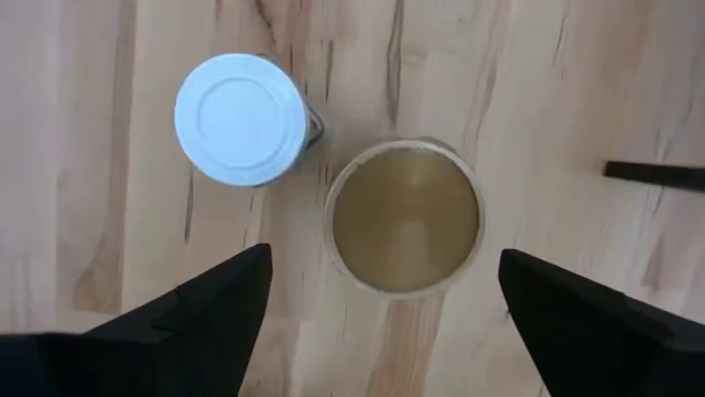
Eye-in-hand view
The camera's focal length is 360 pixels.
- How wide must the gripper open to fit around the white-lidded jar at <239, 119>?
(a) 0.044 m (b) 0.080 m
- a
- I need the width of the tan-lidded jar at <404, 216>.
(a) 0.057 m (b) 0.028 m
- a
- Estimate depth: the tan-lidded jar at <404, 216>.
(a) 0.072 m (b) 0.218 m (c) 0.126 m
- c
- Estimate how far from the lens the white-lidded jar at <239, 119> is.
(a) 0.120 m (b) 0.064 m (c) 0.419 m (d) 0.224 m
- a
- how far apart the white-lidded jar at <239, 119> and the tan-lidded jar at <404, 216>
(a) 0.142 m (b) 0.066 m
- b
